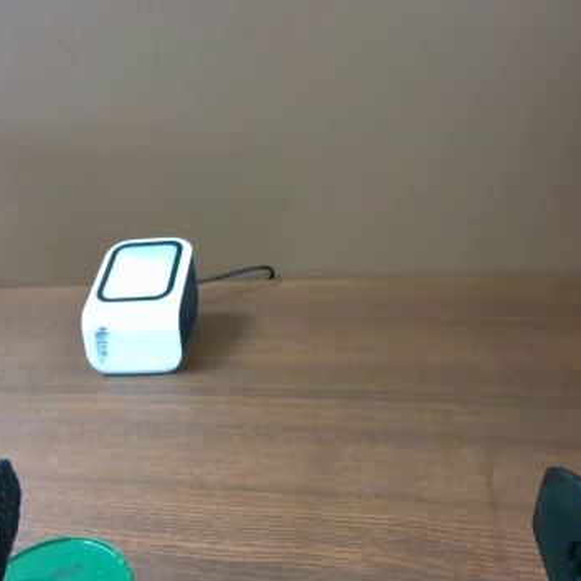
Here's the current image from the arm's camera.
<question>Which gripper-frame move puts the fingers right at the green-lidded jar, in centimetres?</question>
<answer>The move is 8.2 centimeters to the left, 11.2 centimeters down and 7.3 centimeters forward.</answer>
